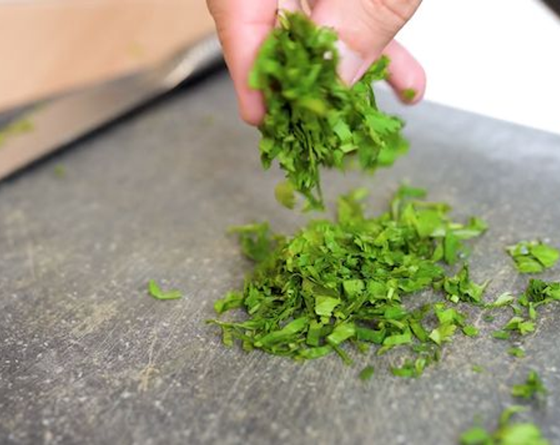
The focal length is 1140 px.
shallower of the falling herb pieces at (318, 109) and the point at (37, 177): The falling herb pieces at (318, 109).
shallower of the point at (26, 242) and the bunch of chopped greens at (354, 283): The bunch of chopped greens at (354, 283).
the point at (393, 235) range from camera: 36.7 cm.
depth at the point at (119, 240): 40.9 cm.
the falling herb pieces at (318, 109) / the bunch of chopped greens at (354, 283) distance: 6.0 cm.
